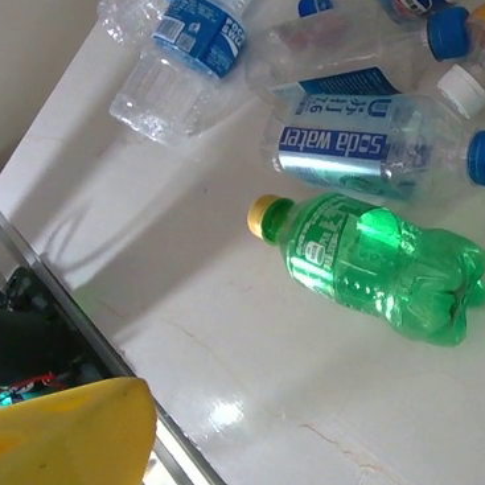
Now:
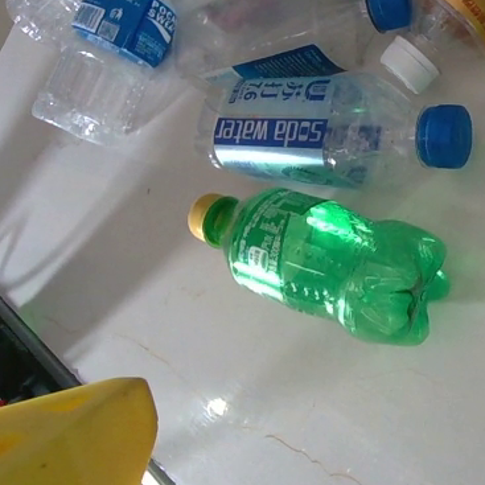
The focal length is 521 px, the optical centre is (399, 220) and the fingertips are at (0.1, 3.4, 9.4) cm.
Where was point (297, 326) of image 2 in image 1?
[339, 322]
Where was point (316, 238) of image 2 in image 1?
[364, 242]
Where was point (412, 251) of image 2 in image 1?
[458, 258]
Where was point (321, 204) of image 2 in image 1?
[375, 210]
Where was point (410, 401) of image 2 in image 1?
[442, 400]
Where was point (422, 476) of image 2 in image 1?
[448, 472]
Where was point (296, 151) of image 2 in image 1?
[356, 161]
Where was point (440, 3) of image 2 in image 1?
out of view
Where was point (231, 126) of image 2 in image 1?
[297, 134]
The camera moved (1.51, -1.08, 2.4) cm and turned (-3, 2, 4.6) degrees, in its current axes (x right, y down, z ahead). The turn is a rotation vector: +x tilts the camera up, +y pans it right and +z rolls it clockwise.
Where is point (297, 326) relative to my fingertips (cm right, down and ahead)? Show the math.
Match in image 1: (339, 322)
Lens distortion: small
Without the rotation = (339, 322) rotated by (3, -2, -4.6) degrees = (328, 300)
Shift in x = 328 - 297 = 31 px
Pixels from centre = 328 - 399 = -71 px
Depth = (focal length × move right - pixels from centre × move ahead) / shift = (521 × 1.51 - (-71) × 2.4) / 31 = (786.71 - (-170.4)) / 31 = 957.11 / 31 = 30.9 cm
Right of the camera = (x - centre x) × depth / focal length = (297 - 399) × 30.9 / 521 = -6.0 cm
Down from the camera = (y - centre y) × depth / focal length = (326 - 220) × 30.9 / 521 = 6.3 cm
Offset = (right, down, depth) - fingertips = (-6.0, 6.3, 30.9) - (0.1, 3.4, 9.4) = (-6.1, 2.9, 21.5) cm
Would closing now pinch that exact spot? no
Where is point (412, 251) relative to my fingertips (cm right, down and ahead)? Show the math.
Match in image 1: (458, 258)
Lens distortion: small
Without the rotation = (458, 258) rotated by (3, -2, -4.6) degrees = (441, 227)
Shift in x = 441 - 412 = 29 px
Pixels from centre = 441 - 399 = 42 px
Depth = (focal length × move right - pixels from centre × move ahead) / shift = (521 × 1.51 - 42 × 2.4) / 29 = (786.71 - 100.8) / 29 = 685.91 / 29 = 23.7 cm
Right of the camera = (x - centre x) × depth / focal length = (412 - 399) × 23.7 / 521 = 0.6 cm
Down from the camera = (y - centre y) × depth / focal length = (251 - 220) × 23.7 / 521 = 1.4 cm
Offset = (right, down, depth) - fingertips = (0.6, 1.4, 23.7) - (0.1, 3.4, 9.4) = (0.5, -2.0, 14.3) cm
Would closing now pinch that exact spot? no
